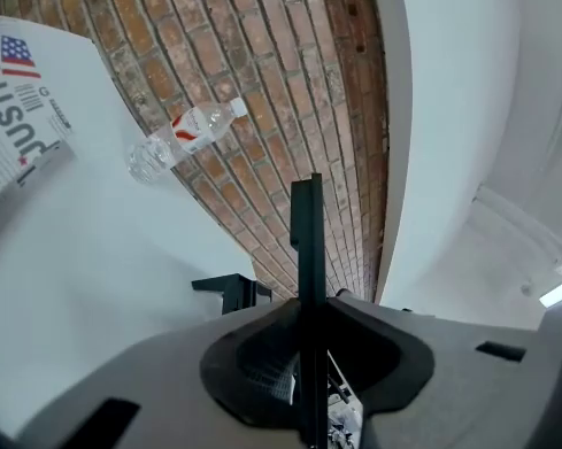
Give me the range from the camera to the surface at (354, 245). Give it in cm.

Approx. 97.4 cm

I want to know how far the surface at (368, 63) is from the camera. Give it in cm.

Approx. 36.9 cm

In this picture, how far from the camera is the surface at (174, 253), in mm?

Approx. 294 mm

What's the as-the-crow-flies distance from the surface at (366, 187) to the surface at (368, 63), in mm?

Approx. 493 mm

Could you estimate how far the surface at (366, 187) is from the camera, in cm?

Approx. 70.5 cm

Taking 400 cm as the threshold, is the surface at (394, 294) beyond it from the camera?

No

